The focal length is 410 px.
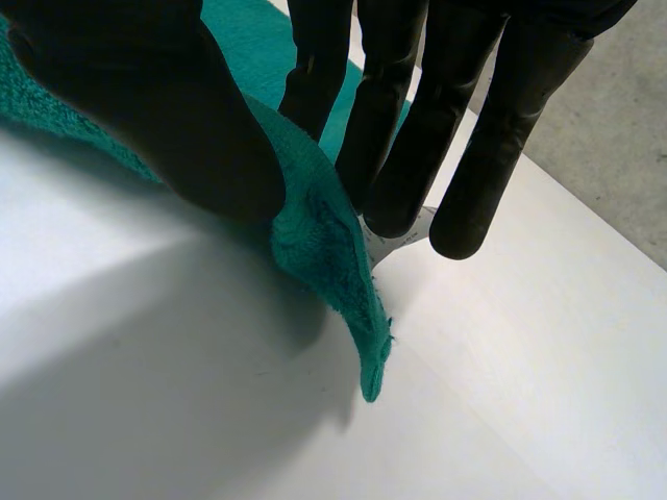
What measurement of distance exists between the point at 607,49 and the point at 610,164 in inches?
6.05

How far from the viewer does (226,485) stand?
0.12 metres

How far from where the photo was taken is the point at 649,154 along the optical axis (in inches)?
21.83

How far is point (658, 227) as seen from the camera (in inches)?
22.74

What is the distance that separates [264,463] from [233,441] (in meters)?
0.01

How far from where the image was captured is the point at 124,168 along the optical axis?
0.577ft

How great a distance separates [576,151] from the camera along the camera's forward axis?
0.60 meters

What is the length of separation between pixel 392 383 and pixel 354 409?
0.084 feet

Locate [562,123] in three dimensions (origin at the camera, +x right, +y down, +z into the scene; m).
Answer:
(0.341, -0.181, 0.597)

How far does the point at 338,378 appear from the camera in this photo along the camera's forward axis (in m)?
0.16

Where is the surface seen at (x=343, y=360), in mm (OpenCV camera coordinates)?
(6, 47, 167)

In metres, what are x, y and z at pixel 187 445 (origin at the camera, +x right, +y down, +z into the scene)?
(-0.043, 0.060, 0.123)

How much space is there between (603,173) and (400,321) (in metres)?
0.55

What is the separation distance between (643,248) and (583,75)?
265mm

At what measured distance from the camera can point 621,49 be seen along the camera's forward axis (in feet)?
1.75

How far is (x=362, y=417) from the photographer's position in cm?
15.7

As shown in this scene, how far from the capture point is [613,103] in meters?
0.56
